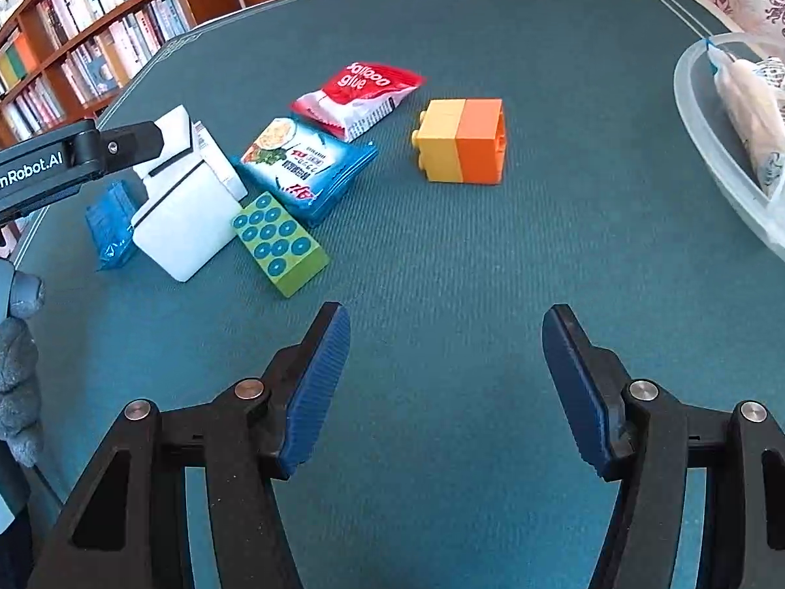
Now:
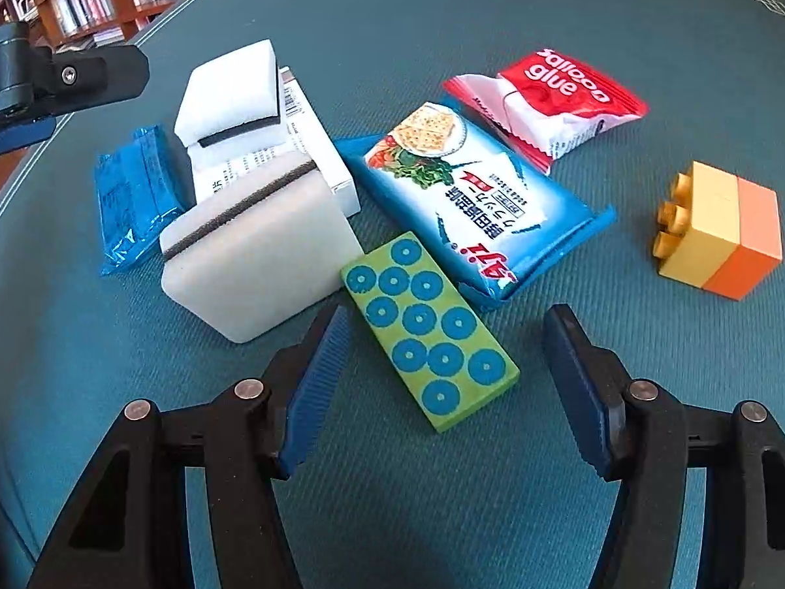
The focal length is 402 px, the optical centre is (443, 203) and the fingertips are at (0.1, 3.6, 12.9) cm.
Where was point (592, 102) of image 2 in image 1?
[375, 88]
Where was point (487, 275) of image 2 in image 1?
[298, 198]
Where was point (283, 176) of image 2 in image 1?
[189, 170]
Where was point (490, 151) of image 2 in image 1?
[308, 135]
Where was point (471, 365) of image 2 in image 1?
[293, 247]
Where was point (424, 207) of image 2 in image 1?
[269, 174]
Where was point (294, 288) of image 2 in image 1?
[207, 236]
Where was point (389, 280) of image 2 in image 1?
[254, 217]
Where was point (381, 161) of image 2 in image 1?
[249, 158]
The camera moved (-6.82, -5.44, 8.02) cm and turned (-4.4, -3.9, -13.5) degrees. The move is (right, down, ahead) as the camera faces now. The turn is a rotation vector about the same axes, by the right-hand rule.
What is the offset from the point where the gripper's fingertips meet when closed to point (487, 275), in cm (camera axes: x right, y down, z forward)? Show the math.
In image 1: (298, 198)
Lens distortion: small
Without the rotation = (298, 198) rotated by (4.4, 3.9, 13.5) degrees = (336, 138)
Parallax in x = 336 − 487 = -151 px
Pixels from centre = 336 − 443 = -107 px
Depth = (focal length × move right − pixels from centre × move ahead) / parallax = (402 × (-6.82) − (-107) × 8.02) / (-151) = (-2741.64 − (-858.14)) / (-151) = -1883.5 / (-151) = 12.5 cm
Right of the camera = (x − centre x) × depth / focal length = (487 − 443) × 12.5 / 402 = 1.4 cm
Down from the camera = (y − centre y) × depth / focal length = (275 − 203) × 12.5 / 402 = 2.2 cm
From the fingertips = (right, down, depth) − fingertips = (1.4, 2.2, 12.5) − (0.1, 3.6, 12.9) = (1.3, -1.4, -0.4) cm
If I closed now, would that point be between the fingertips? maybe
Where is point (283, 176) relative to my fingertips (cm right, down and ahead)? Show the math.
In image 1: (189, 170)
Lens distortion: too large to triangulate
Estimated depth ≈ 11.2 cm
Right of the camera ≈ -4.7 cm
Down from the camera ≈ -0.8 cm
From the fingertips = (right, down, depth) − fingertips = (-4.7, -0.8, 11.2) − (0.1, 3.6, 12.9) = (-4.8, -4.4, -1.7) cm
If I closed now, would that point be between the fingertips? no
